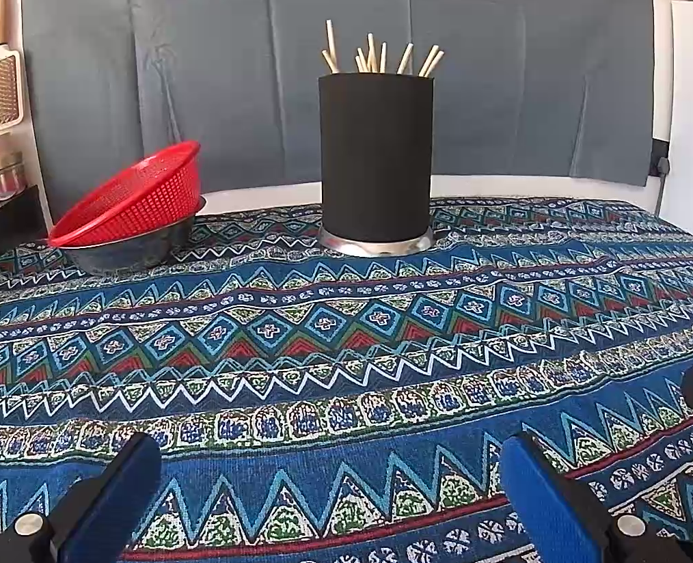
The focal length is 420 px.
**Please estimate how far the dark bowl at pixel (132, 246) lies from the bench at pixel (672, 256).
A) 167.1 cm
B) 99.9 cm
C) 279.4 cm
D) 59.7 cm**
D

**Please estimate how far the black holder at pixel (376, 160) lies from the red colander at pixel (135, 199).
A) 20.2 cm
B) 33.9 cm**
A

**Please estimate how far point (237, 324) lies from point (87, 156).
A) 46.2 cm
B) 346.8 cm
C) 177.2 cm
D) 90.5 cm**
A

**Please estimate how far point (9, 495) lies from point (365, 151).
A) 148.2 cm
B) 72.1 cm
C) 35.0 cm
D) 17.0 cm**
C

